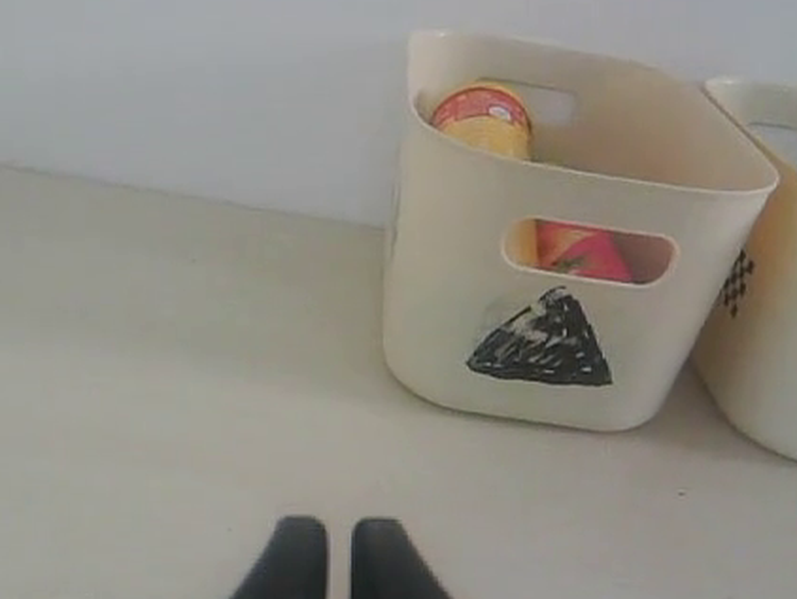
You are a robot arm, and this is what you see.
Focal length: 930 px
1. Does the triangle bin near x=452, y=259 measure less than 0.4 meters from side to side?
yes
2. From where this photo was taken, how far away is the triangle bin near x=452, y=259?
About 439 millimeters.
